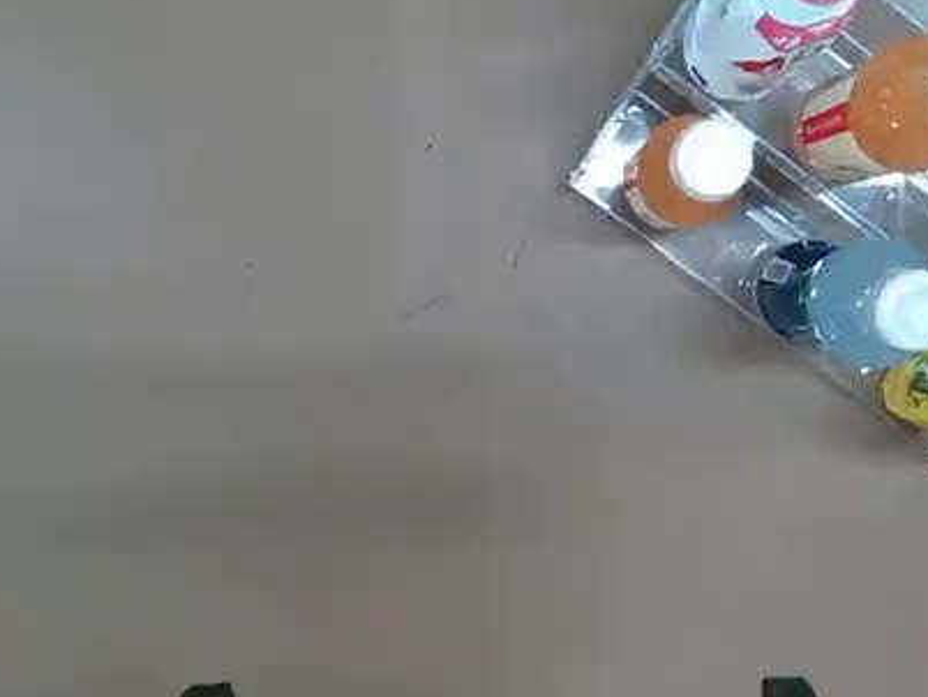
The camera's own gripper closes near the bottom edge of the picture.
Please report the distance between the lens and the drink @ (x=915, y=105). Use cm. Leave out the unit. 37.9
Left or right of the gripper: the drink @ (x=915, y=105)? right
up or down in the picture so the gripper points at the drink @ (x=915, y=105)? up
